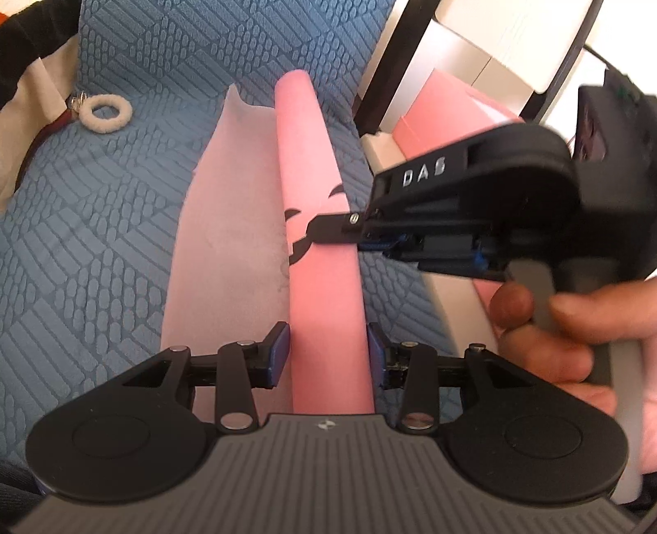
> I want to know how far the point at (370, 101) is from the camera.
Approximately 38.1 cm
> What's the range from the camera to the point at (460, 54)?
Approximately 58.8 cm
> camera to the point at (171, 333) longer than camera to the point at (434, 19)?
Nope
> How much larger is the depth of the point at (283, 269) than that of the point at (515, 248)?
Approximately 7.6 cm
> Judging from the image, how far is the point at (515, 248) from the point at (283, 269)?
Approximately 14.7 cm
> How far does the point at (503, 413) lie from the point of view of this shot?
Approximately 5.9 cm
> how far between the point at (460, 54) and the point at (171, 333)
Approximately 77.9 cm
